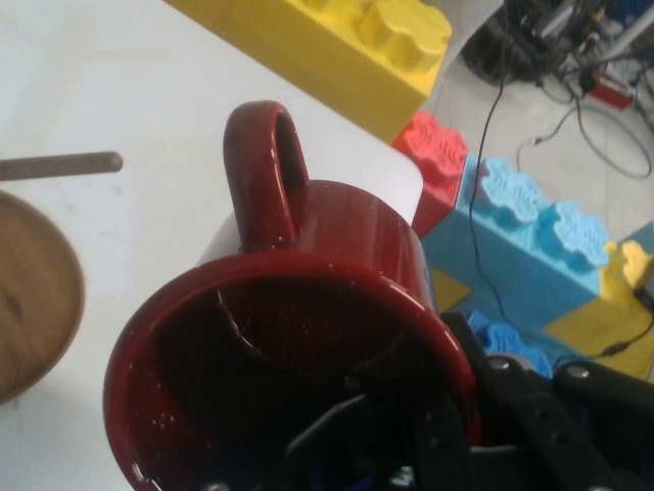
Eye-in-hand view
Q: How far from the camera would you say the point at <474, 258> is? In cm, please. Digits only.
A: 106.7
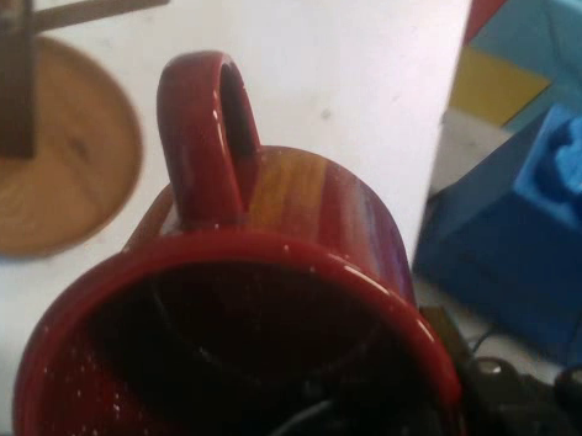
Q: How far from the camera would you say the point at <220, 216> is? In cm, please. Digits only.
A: 13.5
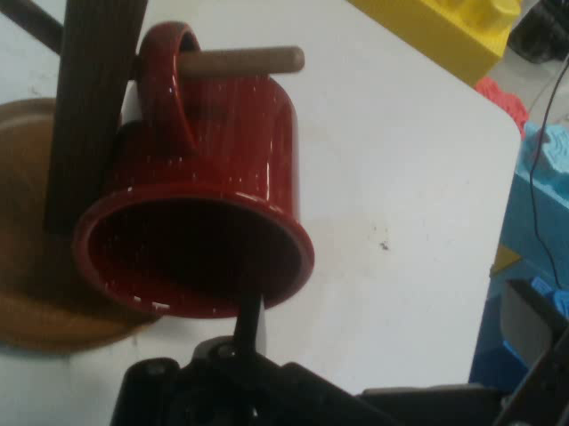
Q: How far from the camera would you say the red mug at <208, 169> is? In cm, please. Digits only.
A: 20.0
